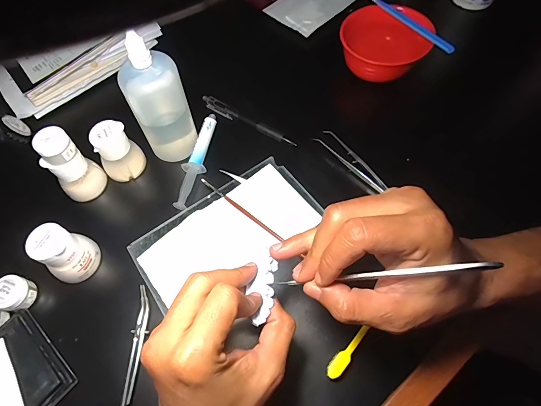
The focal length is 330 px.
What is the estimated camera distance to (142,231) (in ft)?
1.46

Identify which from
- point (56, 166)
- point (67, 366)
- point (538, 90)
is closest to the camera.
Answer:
point (67, 366)

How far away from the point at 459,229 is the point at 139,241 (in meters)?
0.46

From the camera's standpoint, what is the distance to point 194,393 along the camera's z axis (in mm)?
182

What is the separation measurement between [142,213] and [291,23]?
14.26 inches

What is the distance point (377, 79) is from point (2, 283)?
48.7 cm

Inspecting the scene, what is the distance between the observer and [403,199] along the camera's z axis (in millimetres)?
214

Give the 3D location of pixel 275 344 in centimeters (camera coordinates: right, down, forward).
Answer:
(0.2, 9.8, 22.7)

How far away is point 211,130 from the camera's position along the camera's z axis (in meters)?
0.41

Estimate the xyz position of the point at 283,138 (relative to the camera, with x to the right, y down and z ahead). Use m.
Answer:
(0.014, -0.080, 0.409)

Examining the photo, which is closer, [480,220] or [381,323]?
[381,323]

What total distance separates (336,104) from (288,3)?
18.6 cm

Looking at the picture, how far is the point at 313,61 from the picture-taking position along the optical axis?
494 millimetres

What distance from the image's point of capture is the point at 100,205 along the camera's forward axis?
413 millimetres

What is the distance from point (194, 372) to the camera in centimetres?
17.7

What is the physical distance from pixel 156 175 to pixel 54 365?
25.8 cm

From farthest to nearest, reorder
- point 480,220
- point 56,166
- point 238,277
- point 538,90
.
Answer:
1. point 538,90
2. point 480,220
3. point 56,166
4. point 238,277

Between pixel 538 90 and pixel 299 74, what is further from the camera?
pixel 538 90

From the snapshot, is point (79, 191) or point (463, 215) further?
point (463, 215)

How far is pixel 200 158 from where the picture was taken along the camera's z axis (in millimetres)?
385

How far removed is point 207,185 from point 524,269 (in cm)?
29.3

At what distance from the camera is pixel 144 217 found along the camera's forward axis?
447mm

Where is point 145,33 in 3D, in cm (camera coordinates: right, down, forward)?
(-19.0, -25.6, 48.1)
